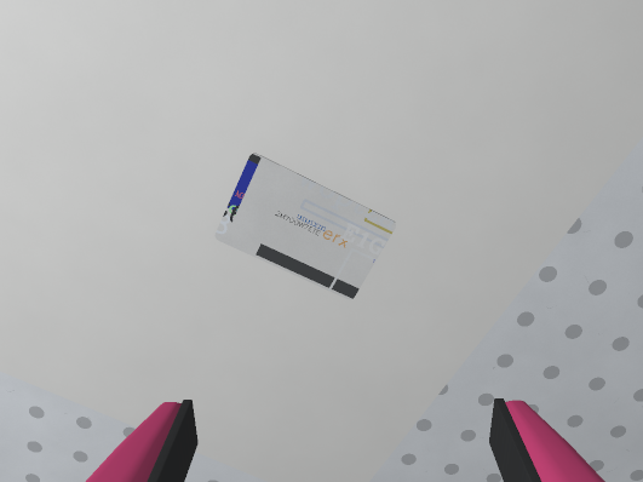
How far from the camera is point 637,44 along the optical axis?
23.9 cm

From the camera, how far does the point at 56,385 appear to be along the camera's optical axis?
331 millimetres

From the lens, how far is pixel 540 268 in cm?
28.5

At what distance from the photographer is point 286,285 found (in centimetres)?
29.6

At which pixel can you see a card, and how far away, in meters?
(303, 228), 0.281 meters

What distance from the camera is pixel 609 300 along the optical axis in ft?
0.95

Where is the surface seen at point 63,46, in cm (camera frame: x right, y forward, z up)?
(-12.3, 25.3, 9.3)

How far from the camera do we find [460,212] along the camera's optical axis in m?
0.28

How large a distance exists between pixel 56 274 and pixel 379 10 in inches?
8.92

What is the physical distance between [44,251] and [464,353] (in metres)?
0.25

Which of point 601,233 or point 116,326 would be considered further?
point 116,326

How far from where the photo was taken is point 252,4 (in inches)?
9.51

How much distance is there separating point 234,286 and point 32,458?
0.20m

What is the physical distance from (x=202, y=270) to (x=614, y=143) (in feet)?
0.75

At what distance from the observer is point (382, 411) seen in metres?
0.33

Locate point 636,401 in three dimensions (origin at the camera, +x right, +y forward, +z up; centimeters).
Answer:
(19.8, 31.6, -10.1)
